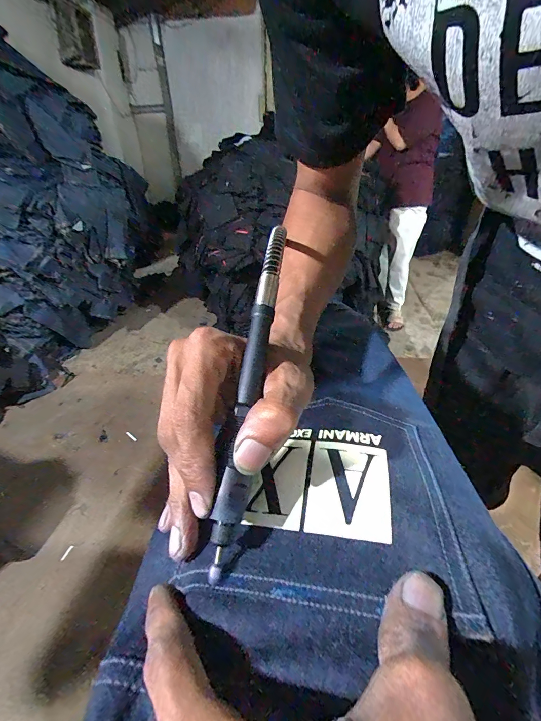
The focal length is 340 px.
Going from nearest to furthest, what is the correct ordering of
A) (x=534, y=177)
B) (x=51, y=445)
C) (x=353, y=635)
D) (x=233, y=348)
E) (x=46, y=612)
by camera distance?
1. (x=353, y=635)
2. (x=233, y=348)
3. (x=534, y=177)
4. (x=46, y=612)
5. (x=51, y=445)

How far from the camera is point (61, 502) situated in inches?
50.82

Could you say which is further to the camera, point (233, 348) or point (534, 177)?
point (534, 177)

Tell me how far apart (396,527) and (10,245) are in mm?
2134

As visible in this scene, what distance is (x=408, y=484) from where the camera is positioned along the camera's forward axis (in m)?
0.190

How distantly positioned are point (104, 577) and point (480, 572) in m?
1.212

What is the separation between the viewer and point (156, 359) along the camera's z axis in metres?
2.085

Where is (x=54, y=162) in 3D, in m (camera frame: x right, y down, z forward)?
(-1.187, -1.090, 1.876)

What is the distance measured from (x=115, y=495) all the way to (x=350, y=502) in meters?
1.322

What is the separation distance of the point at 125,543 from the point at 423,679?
4.194 ft

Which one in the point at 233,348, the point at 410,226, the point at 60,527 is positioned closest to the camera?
the point at 233,348

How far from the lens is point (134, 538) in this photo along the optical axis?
3.754 ft

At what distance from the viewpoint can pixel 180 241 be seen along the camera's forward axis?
2.100 m

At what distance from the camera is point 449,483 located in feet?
0.630

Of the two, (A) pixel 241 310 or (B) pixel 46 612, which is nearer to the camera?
(B) pixel 46 612

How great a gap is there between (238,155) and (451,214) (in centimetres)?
161.6

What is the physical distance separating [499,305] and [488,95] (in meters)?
0.277

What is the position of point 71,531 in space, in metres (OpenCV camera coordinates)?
(-0.671, 0.577, 1.152)

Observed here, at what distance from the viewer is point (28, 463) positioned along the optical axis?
140.1 centimetres

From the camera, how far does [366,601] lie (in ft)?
0.492

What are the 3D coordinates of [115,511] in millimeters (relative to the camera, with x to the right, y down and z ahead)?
(-554, 539, 1221)

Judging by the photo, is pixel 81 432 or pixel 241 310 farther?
pixel 241 310

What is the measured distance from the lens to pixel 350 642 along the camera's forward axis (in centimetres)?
13.7
